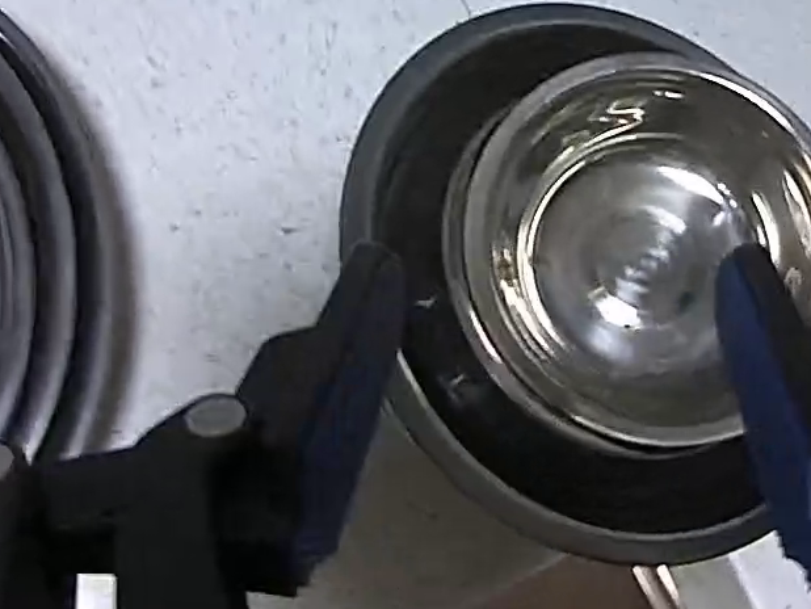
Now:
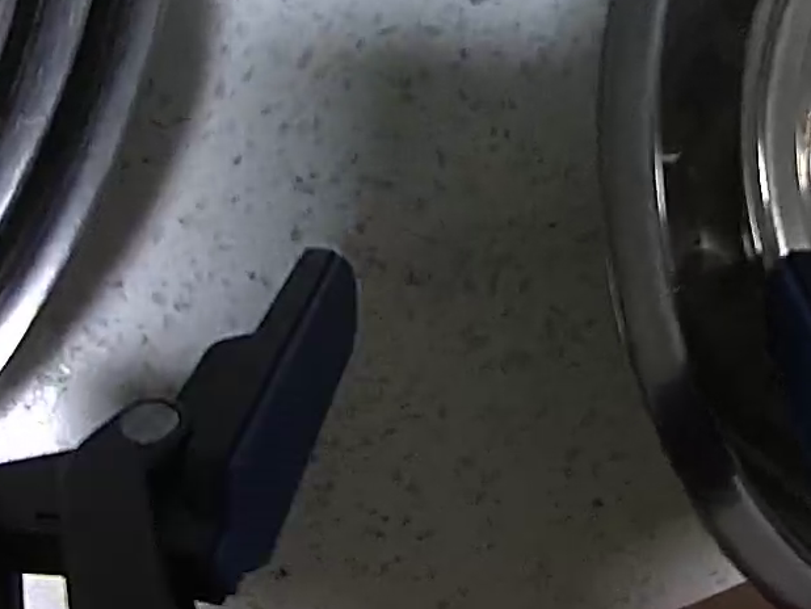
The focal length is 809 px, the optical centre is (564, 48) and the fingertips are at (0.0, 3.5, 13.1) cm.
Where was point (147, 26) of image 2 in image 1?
[108, 287]
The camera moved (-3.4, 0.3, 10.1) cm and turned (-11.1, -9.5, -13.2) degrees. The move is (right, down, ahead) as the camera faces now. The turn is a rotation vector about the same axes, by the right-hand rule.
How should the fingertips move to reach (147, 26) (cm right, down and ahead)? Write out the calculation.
Match in image 1: (108, 287)
Lens distortion: too large to triangulate
Depth ≈ 11.5 cm
Right of the camera ≈ -6.6 cm
Down from the camera ≈ -0.3 cm
Offset = (right, down, depth) - fingertips = (-6.6, -0.3, 11.5) - (0.0, 3.5, 13.1) = (-6.6, -3.8, -1.6) cm
Between the fingers? no
